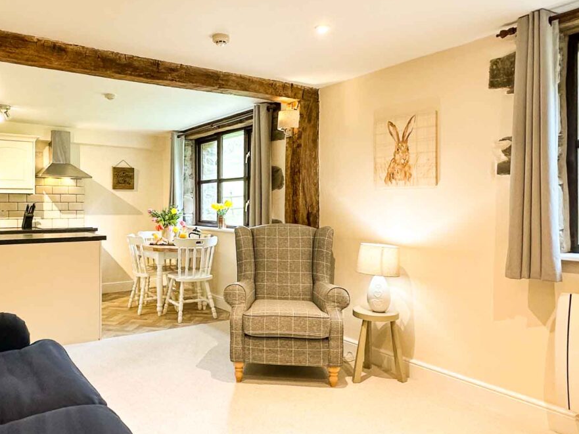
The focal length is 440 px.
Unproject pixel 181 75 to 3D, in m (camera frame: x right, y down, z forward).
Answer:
(-0.86, -1.11, 3.36)

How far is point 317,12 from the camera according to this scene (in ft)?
8.39

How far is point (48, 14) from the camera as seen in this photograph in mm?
2345

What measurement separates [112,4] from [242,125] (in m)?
2.87

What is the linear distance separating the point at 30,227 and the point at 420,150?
4.34 metres

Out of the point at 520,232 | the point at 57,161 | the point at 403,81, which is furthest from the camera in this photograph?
the point at 57,161

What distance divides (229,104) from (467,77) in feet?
7.80

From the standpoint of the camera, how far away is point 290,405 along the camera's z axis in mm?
2815

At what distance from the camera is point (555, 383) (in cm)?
277

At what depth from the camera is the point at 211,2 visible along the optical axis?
7.70ft

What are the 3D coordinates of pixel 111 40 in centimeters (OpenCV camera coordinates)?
(-120, -118, 278)

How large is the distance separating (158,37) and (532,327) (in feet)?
9.59

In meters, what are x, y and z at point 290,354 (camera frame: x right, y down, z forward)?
(-0.02, 0.97, 3.14)

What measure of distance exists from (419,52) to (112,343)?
338 cm

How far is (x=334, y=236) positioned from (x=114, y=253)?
3.68 m

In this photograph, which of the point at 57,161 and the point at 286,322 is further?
the point at 57,161

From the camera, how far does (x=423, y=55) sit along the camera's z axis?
11.2 ft

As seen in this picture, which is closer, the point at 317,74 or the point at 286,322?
the point at 286,322

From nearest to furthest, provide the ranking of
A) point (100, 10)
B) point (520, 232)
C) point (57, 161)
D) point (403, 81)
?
1. point (100, 10)
2. point (520, 232)
3. point (403, 81)
4. point (57, 161)

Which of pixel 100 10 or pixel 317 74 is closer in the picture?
pixel 100 10

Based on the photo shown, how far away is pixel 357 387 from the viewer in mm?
3224

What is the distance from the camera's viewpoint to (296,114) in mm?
4130

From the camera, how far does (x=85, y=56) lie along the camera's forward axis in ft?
9.39
